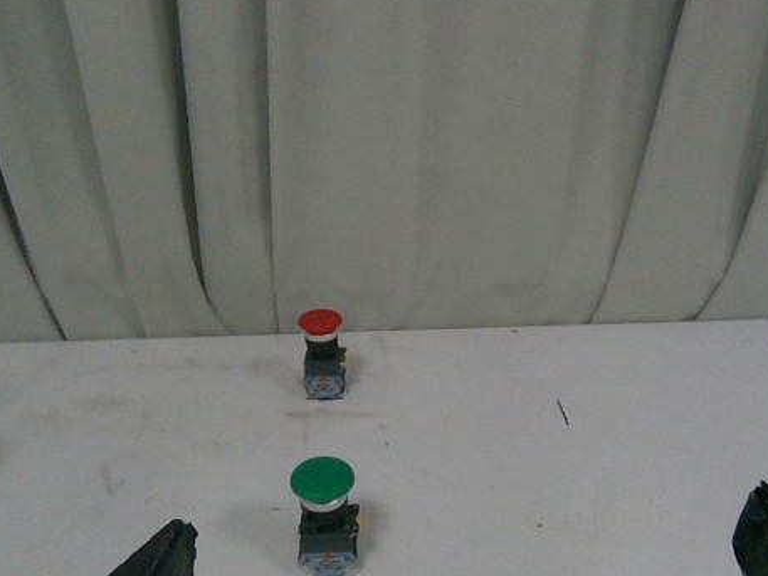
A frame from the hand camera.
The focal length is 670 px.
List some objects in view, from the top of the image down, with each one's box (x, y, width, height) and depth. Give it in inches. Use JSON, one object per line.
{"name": "red push button", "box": [299, 309, 44, 29], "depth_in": 22.8}
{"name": "green push button", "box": [291, 457, 64, 54], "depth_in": 15.7}

